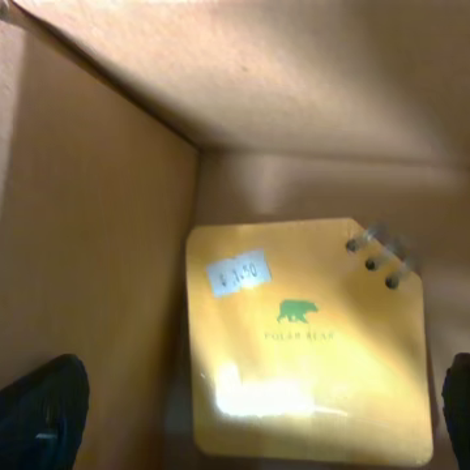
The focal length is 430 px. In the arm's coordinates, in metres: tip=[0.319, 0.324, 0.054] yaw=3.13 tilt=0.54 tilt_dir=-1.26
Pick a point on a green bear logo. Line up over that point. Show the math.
Green bear logo: at (294, 307)
Spot straight below the gripper: (288, 348)
Gap right in the image ≈ 0.002 m
Gap up in the image ≈ 0.014 m
Image right, in the arm's axes = (cos(yaw), sin(yaw)) = (cos(3.13), sin(3.13)) = (-1.000, 0.012)
Image up, in the arm's axes = (-sin(yaw), cos(yaw)) = (-0.012, -1.000)
Move = gap right × image right + gap up × image up = 0.002 × (-1.000, 0.012) + 0.014 × (-0.012, -1.000) = (-0.002, -0.014) m
Target = tip + move = (0.319, 0.324) + (-0.002, -0.014) = (0.317, 0.310) m
Distance to move = √((-0.002)² + (-0.014)²) = 0.014 m
Lined up before moving (within 0.02 m)? 0.014 < 0.02, so yes
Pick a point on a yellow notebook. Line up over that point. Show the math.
Yellow notebook: at (311, 385)
Spot straight below the gripper: (288, 348)
Gap right in the image ≈ 0.008 m
Gap up in the image ≈ -0.012 m
Image right, in the arm's axes = (cos(yaw), sin(yaw)) = (cos(3.13), sin(3.13)) = (-1.000, 0.012)
Image up, in the arm's axes = (-sin(yaw), cos(yaw)) = (-0.012, -1.000)
Move = gap right × image right + gap up × image up = 0.008 × (-1.000, 0.012) + (-0.012) × (-0.012, -1.000) = (-0.008, 0.012) m
Target = tip + move = (0.319, 0.324) + (-0.008, 0.012) = (0.311, 0.336) m
Distance to move = √((-0.008)² + 0.012²) = 0.014 m
Lined up before moving (within 0.02 m)? 0.014 < 0.02, so yes
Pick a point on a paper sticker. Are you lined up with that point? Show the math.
Paper sticker: at (239, 273)
Spot straight below the gripper: (288, 348)
Gap right in the image ≈ -0.017 m
Gap up in the image ≈ 0.026 m
Image right, in the arm's axes = (cos(yaw), sin(yaw)) = (cos(3.13), sin(3.13)) = (-1.000, 0.012)
Image up, in the arm's axes = (-sin(yaw), cos(yaw)) = (-0.012, -1.000)
Move = gap right × image right + gap up × image up = -0.017 × (-1.000, 0.012) + 0.026 × (-0.012, -1.000) = (0.017, -0.026) m
Target = tip + move = (0.319, 0.324) + (0.017, -0.026) = (0.336, 0.298) m
Distance to move = √(0.017² + (-0.026)²) = 0.031 m
Lined up (within 0.02 m)? 0.031 ≥ 0.02, so no
